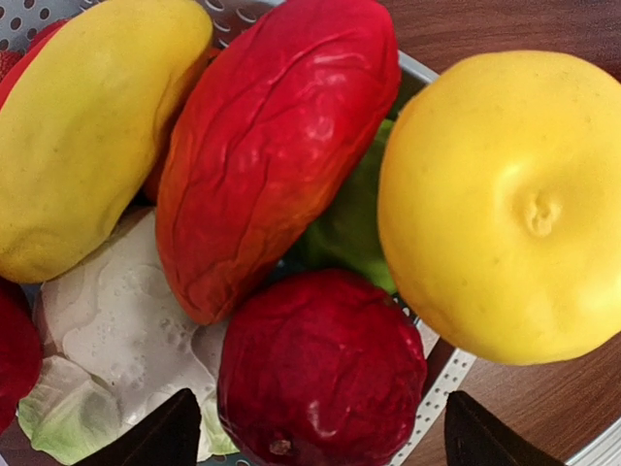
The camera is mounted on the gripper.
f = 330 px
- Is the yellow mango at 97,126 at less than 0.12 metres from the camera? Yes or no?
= Yes
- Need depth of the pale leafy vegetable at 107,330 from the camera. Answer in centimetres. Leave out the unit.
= 10.2
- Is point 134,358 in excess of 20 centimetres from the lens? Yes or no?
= No
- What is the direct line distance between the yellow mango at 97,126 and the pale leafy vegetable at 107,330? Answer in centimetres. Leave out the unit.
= 7.5
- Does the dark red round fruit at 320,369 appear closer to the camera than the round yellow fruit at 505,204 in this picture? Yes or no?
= No
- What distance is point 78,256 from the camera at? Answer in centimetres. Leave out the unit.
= 9.2
